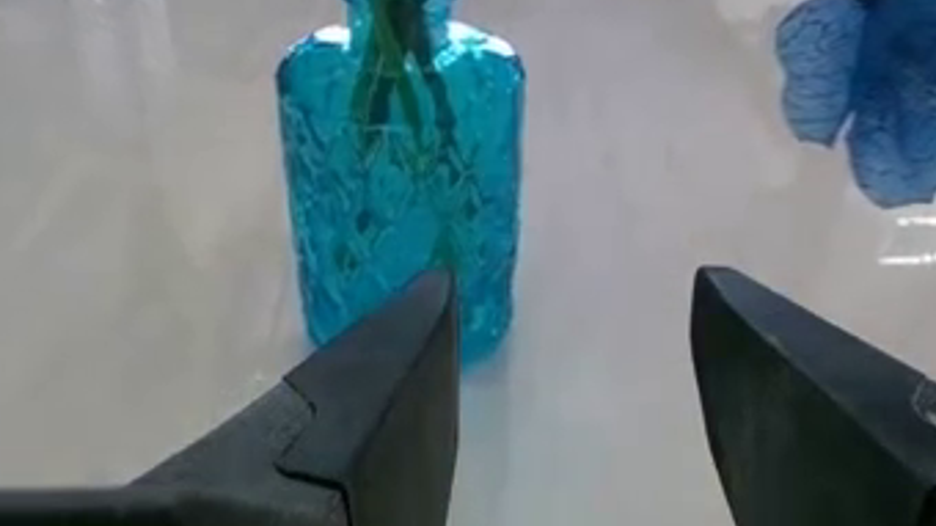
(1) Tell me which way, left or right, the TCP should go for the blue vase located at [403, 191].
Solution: Left, as far as I can tell.
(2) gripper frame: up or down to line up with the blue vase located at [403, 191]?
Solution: It's down.
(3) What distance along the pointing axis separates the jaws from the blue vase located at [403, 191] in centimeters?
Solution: Around 11.3 cm forward.
